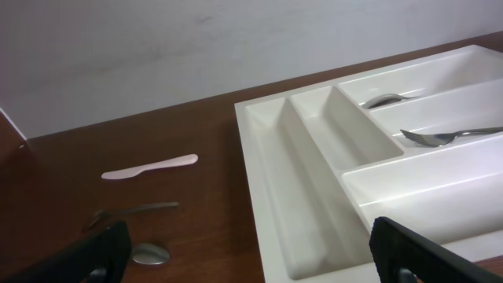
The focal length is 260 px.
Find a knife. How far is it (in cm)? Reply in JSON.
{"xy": [149, 167], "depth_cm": 42.3}
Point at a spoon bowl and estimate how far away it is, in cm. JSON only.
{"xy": [149, 252], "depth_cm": 28.2}
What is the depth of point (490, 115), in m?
0.356
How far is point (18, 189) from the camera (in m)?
0.455
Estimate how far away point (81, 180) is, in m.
0.439
